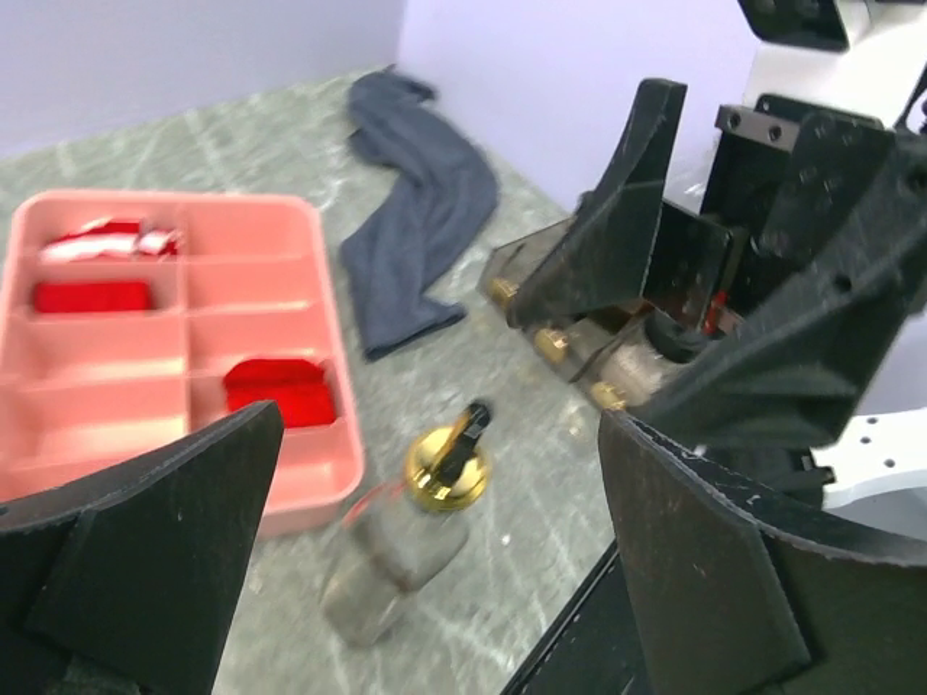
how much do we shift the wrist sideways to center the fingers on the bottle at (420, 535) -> 1.3 cm left.
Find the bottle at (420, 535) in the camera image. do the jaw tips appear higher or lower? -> Higher.
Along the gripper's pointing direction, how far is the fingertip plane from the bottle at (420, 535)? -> 2.0 cm.
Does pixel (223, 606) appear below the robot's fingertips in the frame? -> Yes.
